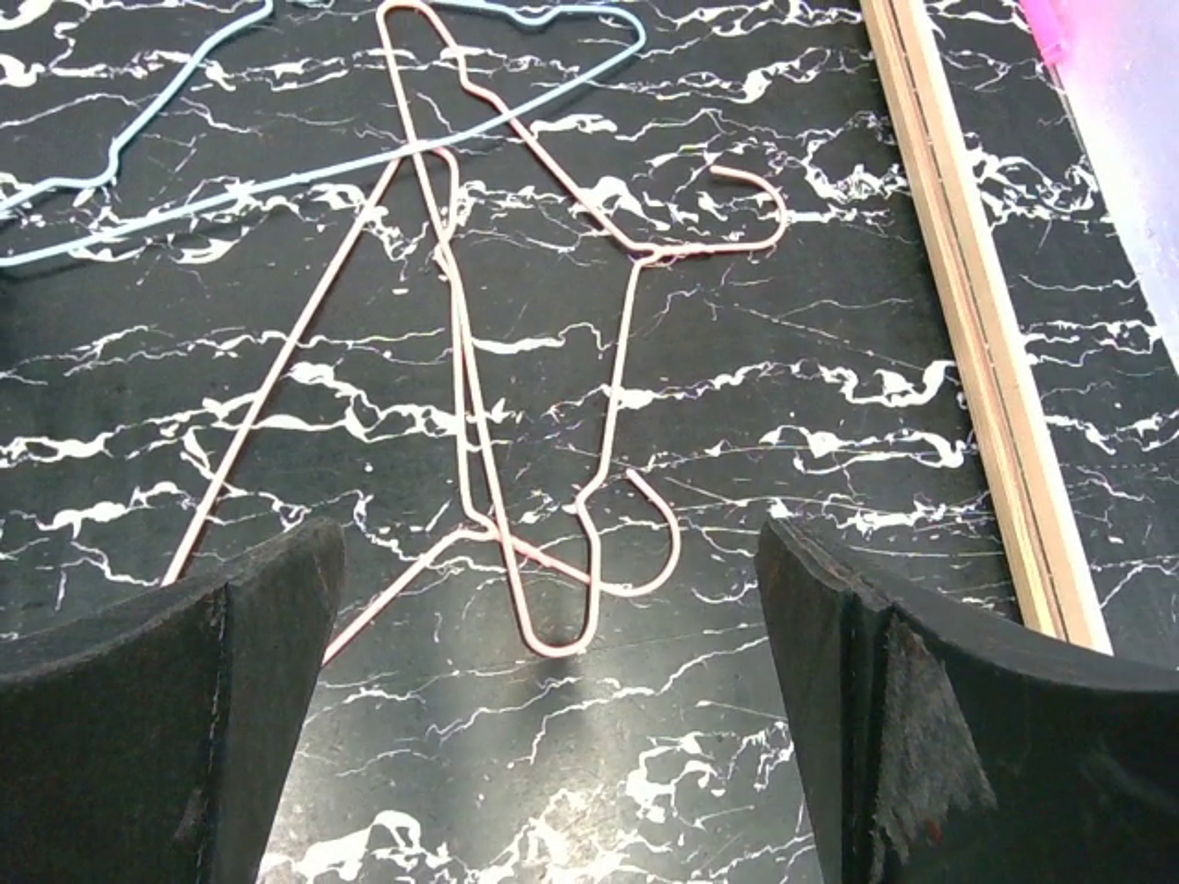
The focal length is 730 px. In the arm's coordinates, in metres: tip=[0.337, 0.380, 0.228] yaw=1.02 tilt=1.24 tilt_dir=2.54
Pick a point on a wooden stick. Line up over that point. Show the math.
Wooden stick: at (1041, 542)
Where the gripper would land: (500, 638)
Error right in the picture ≈ 0.271 m
Error up in the picture ≈ 0.044 m
Picture right, in the arm's axes = (cos(yaw), sin(yaw)) = (cos(1.02), sin(1.02)) = (0.523, 0.852)
Picture up, in the arm's axes = (-sin(yaw), cos(yaw)) = (-0.852, 0.523)
Move = error right × picture right + error up × picture up = 0.271 × (0.523, 0.852) + 0.044 × (-0.852, 0.523) = (0.104, 0.254) m
Target = tip + move = (0.337, 0.380) + (0.104, 0.254) = (0.441, 0.634) m
Length of the move = √(0.104² + 0.254²) = 0.274 m
Lined up to begin with (within 0.02 m)? 0.274 ≥ 0.02, so no
